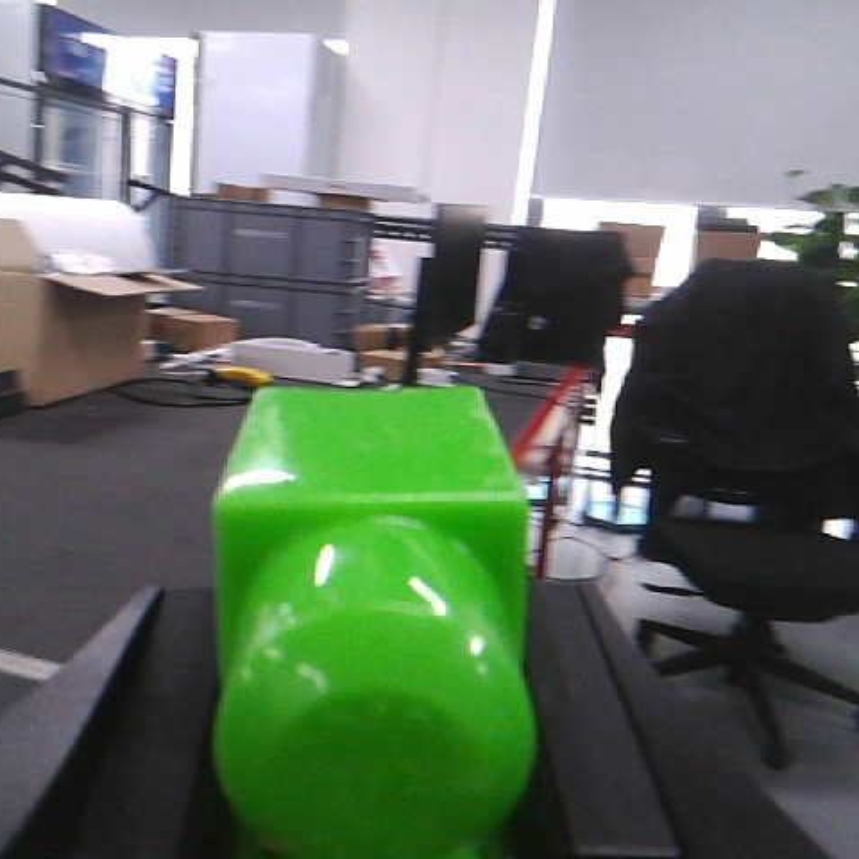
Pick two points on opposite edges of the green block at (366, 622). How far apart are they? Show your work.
True size ≈ 3.2 cm
Edge pixels: (219, 622), (527, 622)
Apparent size = 527 - 219 = 308 px
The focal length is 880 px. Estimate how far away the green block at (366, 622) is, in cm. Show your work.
Depth = focal length × true size / apparent size = 880 × 3.2 / 308 = 9.1 cm
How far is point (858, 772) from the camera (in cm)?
200.4
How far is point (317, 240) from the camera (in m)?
2.581
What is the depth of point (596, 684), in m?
0.093
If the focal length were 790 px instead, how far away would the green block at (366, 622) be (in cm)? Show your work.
Depth = focal length × true size / apparent size = 790 × 3.2 / 308 = 8.2 cm
